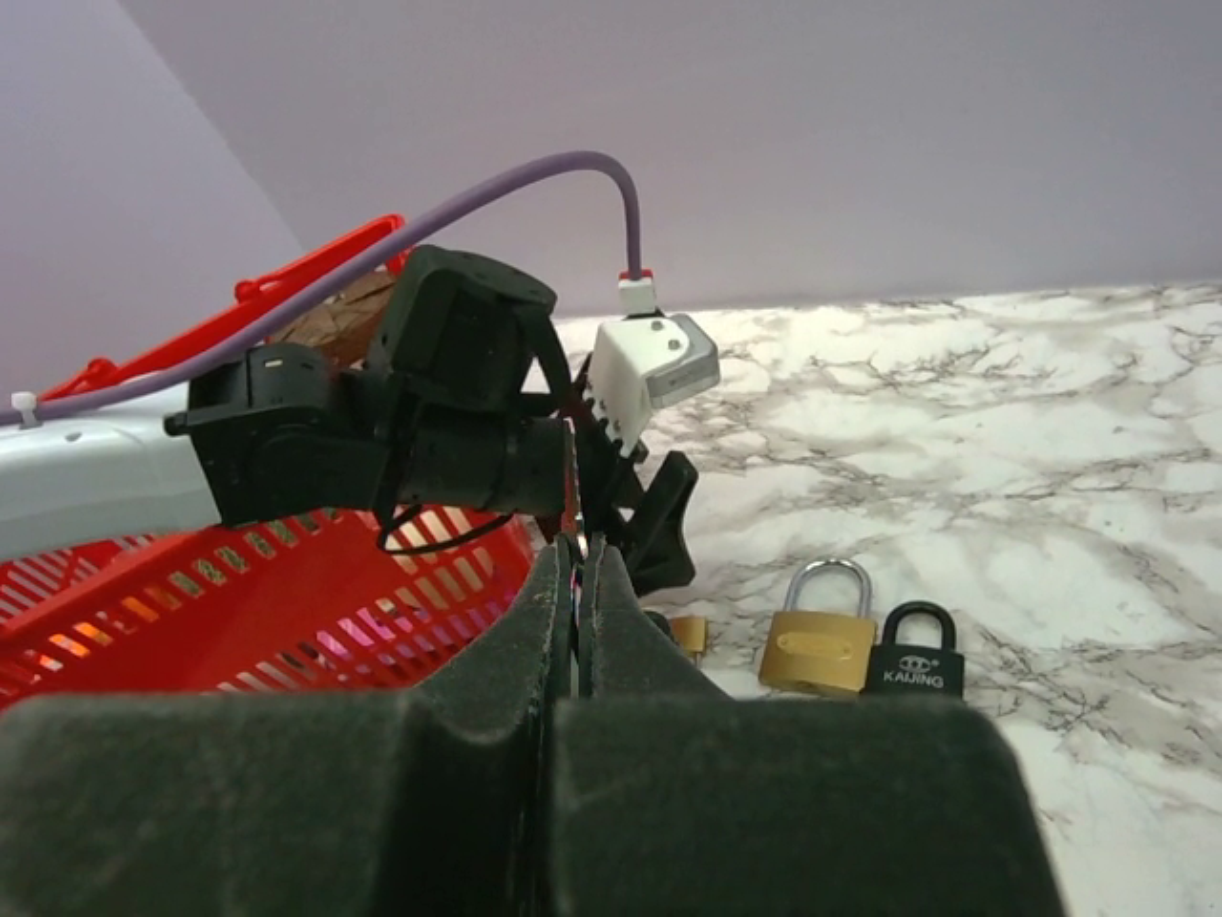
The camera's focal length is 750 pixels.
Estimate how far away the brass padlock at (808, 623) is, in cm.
47.5
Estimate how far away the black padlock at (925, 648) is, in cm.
42.7
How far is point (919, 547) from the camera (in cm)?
51.3
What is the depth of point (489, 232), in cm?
85.6
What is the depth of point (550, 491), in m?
0.398
